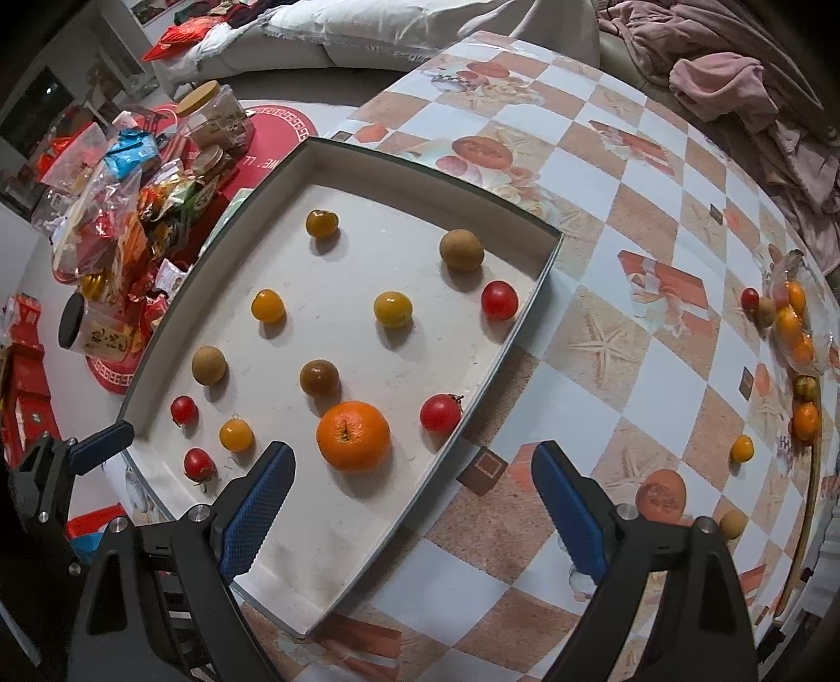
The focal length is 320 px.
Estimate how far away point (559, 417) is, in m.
0.18
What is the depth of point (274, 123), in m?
0.55
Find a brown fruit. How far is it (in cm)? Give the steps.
Location: (462, 252)
Edges: (439, 250), (483, 250)
Span in pixels = 483 - 439 = 44 px
Actual span ≈ 2.7 cm
Depth = focal length × actual span / span in pixels = 320 × 2.7 / 44 = 19.6 cm
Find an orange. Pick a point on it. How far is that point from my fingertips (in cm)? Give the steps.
Where the fingertips would meet: pixel (415, 447), depth ≈ 12.9 cm
Orange: pixel (354, 434), depth ≈ 15.3 cm
Ahead = object depth - fingertip depth = 15.3 - 12.9 = 2.4 cm
Right of the fingertips ≈ -2.9 cm
Down from the fingertips ≈ 0.1 cm
Distance = √(ahead² + right² + down²) = √(2.4² + (-2.9)² + 0.1²) = 3.8 cm
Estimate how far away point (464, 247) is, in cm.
18.1
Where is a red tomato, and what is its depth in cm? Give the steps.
Location: (500, 301)
Edges: (499, 280), (499, 319)
Span in pixels = 319 - 280 = 39 px
Actual span ≈ 2.3 cm
Depth = focal length × actual span / span in pixels = 320 × 2.3 / 39 = 18.9 cm
